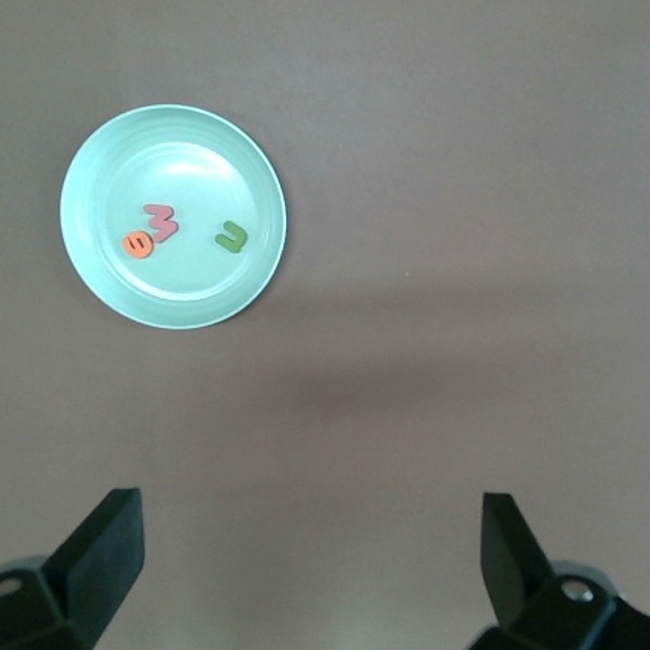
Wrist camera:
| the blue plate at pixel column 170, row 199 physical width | 0.197 meters |
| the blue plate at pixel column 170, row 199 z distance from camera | 0.528 meters |
